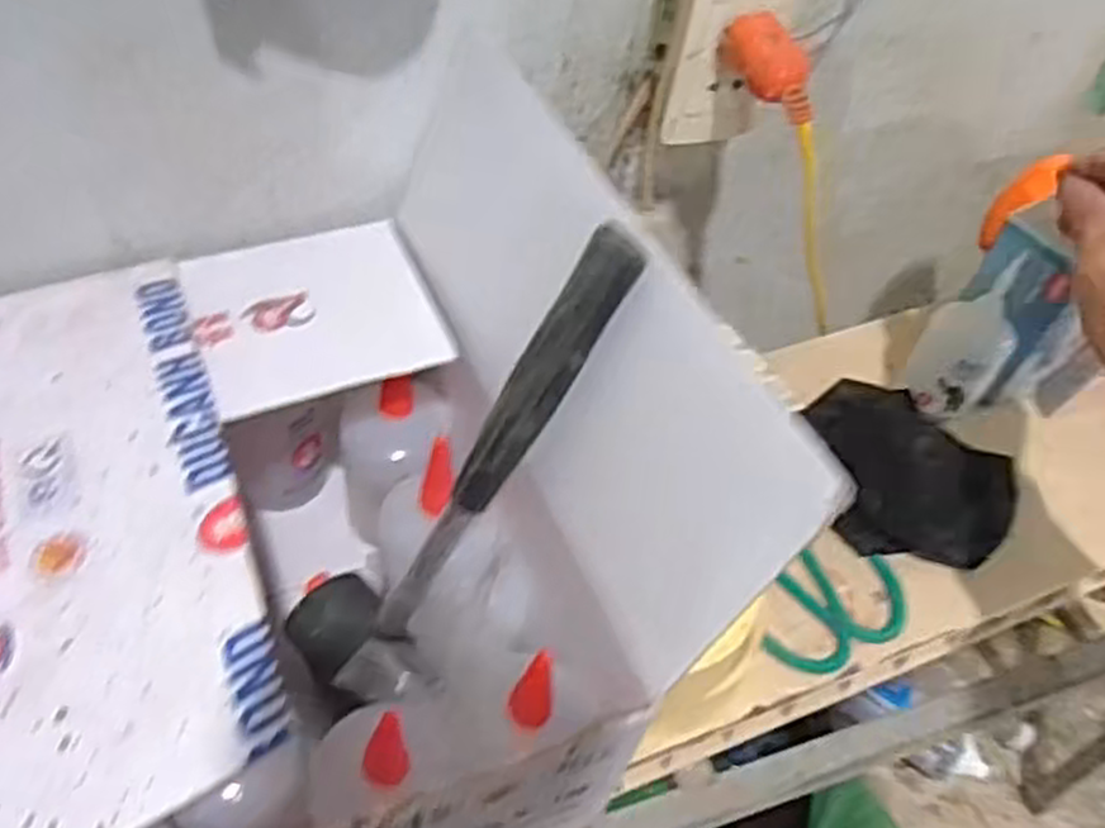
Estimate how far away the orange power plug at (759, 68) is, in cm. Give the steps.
Opposite edges: (725, 26), (811, 120)
Physical size ≈ 7.3 cm
Size in the image = √((811 − 725)² + (120 − 26)²) = 127 px
Focal length ≈ 970 px
Depth = focal length × physical size ÷ size in the image = 970 × 7.3 ÷ 127 = 55.8 cm
